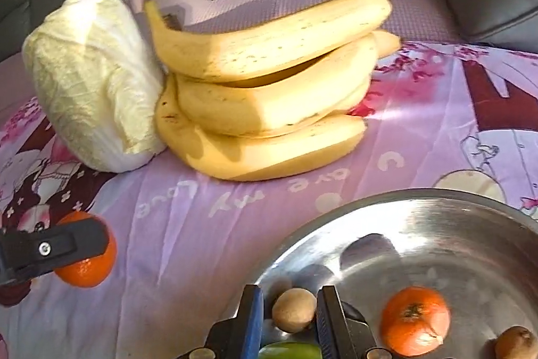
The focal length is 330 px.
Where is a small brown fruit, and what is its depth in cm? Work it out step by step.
Location: (293, 312)
Endpoints: (277, 327), (311, 293)
Size in pixels = √((311 - 277)² + (327 - 293)²) = 48 px
Real size ≈ 2.0 cm
Depth = focal length · real size / size in pixels = 330 · 2.0 / 48 = 13.8 cm
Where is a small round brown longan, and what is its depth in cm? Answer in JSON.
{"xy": [518, 345], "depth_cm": 13.0}
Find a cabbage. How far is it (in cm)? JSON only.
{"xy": [92, 67], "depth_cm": 17.9}
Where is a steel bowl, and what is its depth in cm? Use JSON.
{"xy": [503, 271], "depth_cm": 16.8}
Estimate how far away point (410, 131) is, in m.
0.252
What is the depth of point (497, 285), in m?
0.168
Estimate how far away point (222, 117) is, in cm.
22.3
